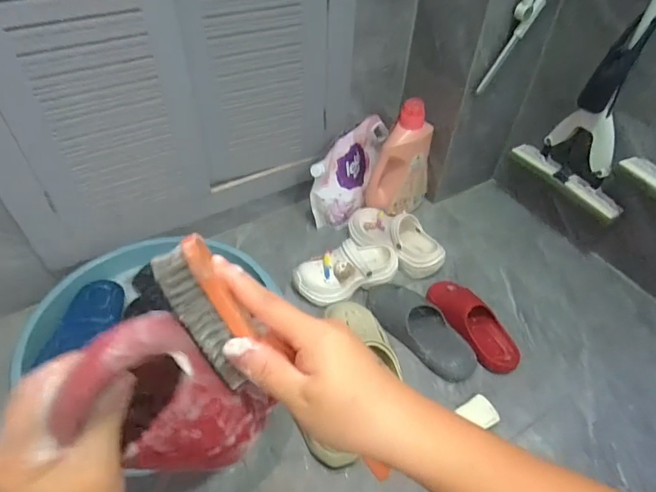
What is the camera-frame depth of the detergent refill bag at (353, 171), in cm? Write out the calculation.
Edges: (371, 114), (331, 226)
Physical size across the line of sight ≈ 31.6 cm
Size in the image = √((371 − 331)² + (226 − 114)²) = 119 px
Focal length ≈ 440 px
Depth = focal length × physical size / size in the image = 440 × 31.6 / 119 = 116.8 cm
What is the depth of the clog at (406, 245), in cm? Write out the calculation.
Edges: (354, 211), (442, 266)
Physical size across the line of sight ≈ 25.8 cm
Size in the image = √((442 − 354)² + (266 − 211)²) = 104 px
Depth = focal length × physical size / size in the image = 440 × 25.8 / 104 = 109.2 cm
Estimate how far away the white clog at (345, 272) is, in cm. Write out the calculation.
Edges: (297, 291), (394, 249)
Physical size across the line of sight ≈ 24.7 cm
Size in the image = √((394 − 297)² + (291 − 249)²) = 106 px
Depth = focal length × physical size / size in the image = 440 × 24.7 / 106 = 102.5 cm
